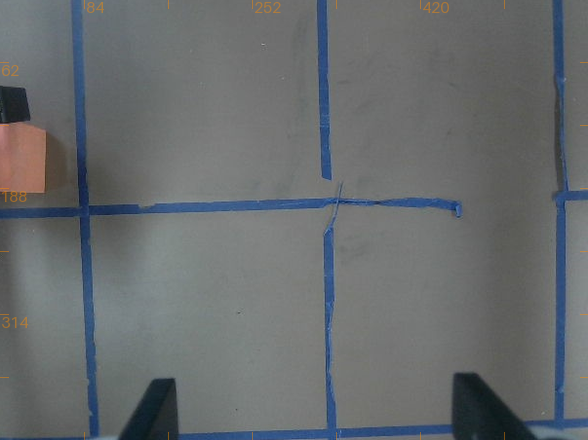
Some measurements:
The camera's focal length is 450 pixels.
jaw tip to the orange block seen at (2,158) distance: 35.9cm.
